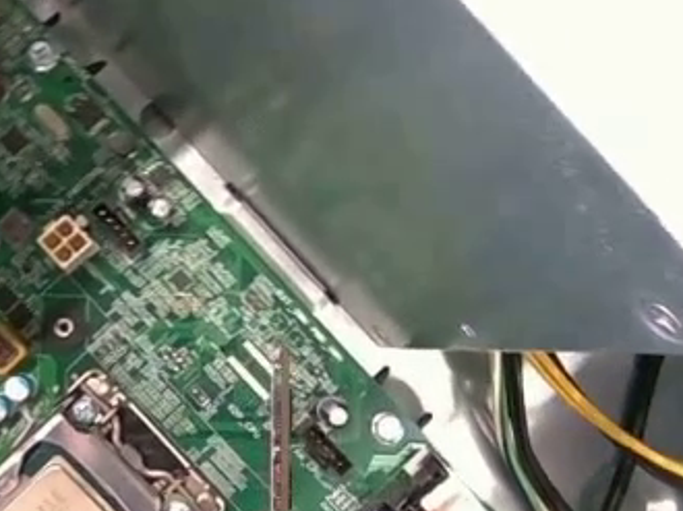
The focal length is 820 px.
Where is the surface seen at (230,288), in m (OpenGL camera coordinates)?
(-0.029, -0.009, -0.216)

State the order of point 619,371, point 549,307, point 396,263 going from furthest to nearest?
point 619,371, point 396,263, point 549,307

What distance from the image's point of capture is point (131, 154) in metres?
0.213

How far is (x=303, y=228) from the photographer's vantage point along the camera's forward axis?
0.672ft

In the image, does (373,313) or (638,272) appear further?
(373,313)

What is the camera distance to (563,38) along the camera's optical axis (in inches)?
3.23

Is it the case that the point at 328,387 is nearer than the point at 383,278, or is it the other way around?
the point at 383,278

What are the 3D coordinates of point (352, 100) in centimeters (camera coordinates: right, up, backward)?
(0.1, 2.2, -12.0)

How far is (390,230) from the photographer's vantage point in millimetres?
150

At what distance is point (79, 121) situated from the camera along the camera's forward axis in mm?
211

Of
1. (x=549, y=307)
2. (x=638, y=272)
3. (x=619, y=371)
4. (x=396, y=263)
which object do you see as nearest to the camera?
(x=638, y=272)

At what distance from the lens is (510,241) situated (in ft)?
0.370

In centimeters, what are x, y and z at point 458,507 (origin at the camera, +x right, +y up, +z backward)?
(3.0, -6.5, -21.2)

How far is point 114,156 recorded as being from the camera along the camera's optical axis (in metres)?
0.213

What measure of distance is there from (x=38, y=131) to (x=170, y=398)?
7.8cm

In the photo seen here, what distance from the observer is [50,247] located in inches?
7.90

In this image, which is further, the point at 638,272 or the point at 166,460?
the point at 166,460

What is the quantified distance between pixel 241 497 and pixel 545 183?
0.472 ft

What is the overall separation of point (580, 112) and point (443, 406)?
162 millimetres

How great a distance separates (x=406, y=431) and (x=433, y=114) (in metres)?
0.134

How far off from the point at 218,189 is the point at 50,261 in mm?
50

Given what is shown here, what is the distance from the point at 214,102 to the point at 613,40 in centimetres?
11.0

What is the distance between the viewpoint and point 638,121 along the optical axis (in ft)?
0.271
